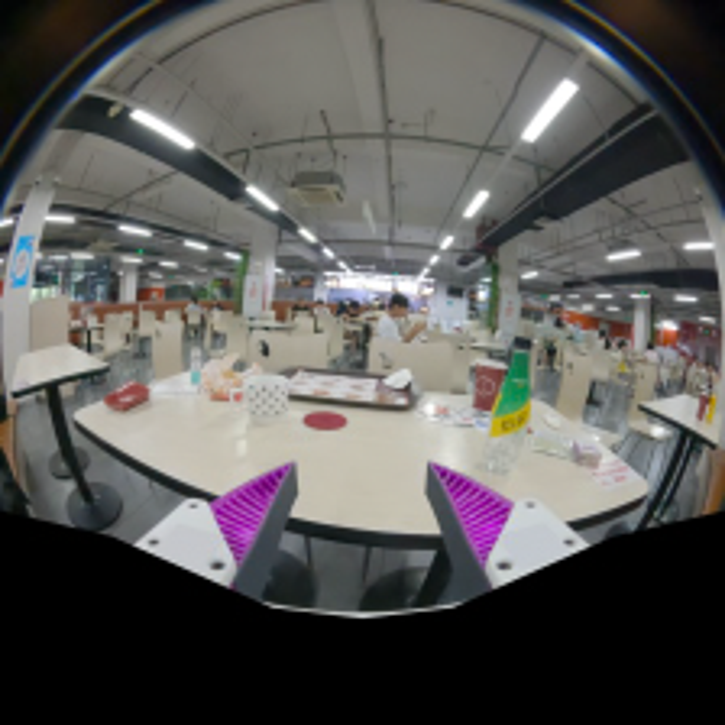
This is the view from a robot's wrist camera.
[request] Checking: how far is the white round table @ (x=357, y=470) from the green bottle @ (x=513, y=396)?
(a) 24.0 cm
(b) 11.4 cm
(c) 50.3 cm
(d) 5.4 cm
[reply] a
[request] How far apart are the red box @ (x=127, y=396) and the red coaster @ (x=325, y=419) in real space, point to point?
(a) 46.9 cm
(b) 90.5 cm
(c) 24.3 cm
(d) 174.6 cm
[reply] a
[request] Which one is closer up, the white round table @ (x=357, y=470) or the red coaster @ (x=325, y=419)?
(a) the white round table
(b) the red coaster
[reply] a
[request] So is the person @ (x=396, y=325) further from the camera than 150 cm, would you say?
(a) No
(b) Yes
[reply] b
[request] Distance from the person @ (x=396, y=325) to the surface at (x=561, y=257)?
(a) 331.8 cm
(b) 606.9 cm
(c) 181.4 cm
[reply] b
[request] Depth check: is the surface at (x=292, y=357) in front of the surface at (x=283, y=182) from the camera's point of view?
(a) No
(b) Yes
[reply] b
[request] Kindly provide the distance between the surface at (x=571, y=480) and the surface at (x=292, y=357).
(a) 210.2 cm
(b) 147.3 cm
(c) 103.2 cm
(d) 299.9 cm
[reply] c
